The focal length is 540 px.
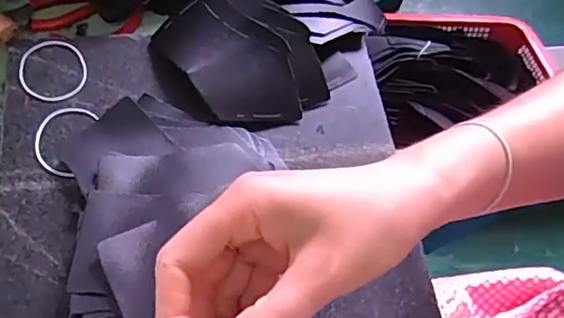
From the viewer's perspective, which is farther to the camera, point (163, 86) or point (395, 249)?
point (163, 86)

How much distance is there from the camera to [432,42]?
0.757m

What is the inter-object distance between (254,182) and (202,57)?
0.212 metres

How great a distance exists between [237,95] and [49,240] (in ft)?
0.566

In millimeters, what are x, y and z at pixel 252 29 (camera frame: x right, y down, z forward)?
(-23, -104, 429)

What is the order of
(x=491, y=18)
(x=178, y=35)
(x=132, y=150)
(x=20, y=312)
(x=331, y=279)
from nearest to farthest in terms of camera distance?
(x=331, y=279) → (x=20, y=312) → (x=132, y=150) → (x=178, y=35) → (x=491, y=18)

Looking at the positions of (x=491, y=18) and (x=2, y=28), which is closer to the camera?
(x=2, y=28)

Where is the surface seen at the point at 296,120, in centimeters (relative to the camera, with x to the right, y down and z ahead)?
(1.1, -3.0, 42.8)

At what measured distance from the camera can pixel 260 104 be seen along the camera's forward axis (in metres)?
0.422

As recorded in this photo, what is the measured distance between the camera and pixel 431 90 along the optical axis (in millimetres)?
712

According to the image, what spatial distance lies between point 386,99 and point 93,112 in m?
0.410

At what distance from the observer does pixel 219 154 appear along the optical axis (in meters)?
0.397

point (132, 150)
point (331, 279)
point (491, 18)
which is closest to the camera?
point (331, 279)

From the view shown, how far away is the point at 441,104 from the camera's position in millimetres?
701

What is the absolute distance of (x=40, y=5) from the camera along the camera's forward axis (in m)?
0.475

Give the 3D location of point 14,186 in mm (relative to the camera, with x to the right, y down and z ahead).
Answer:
(-194, 20, 380)

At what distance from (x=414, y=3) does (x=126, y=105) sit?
1.347 m

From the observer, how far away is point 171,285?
228mm

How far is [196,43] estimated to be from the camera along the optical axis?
16.89 inches

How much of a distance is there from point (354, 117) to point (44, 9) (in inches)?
11.68

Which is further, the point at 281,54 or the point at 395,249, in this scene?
the point at 281,54

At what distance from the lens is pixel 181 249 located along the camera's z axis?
229mm

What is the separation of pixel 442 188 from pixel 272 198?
7.9 centimetres
